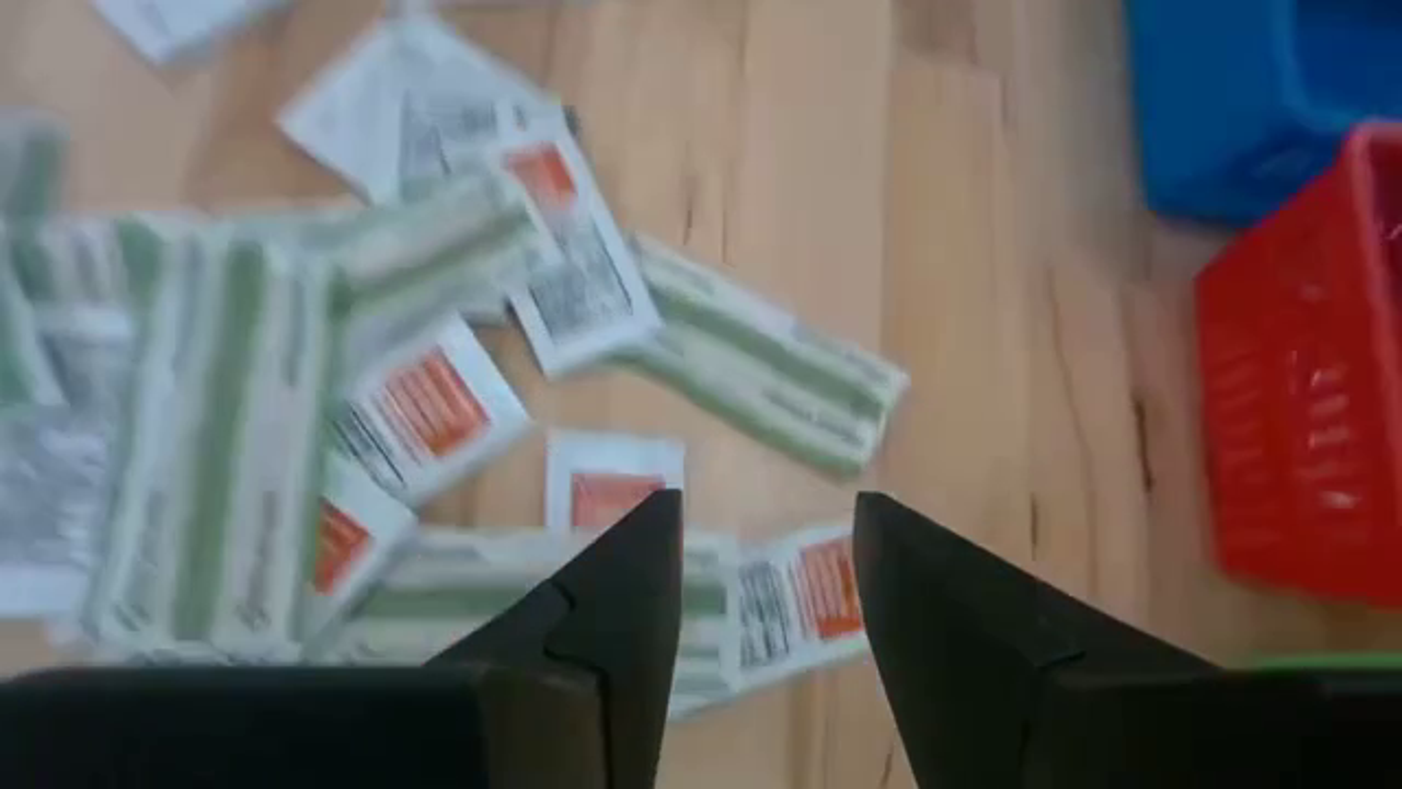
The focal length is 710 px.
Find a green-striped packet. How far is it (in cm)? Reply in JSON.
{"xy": [780, 380], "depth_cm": 18.3}
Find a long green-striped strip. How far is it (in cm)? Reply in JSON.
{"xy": [246, 299], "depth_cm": 16.2}
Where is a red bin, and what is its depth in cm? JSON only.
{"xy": [1302, 283], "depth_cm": 17.2}
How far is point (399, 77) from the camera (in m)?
0.180
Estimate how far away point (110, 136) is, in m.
0.165
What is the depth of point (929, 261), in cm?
20.0
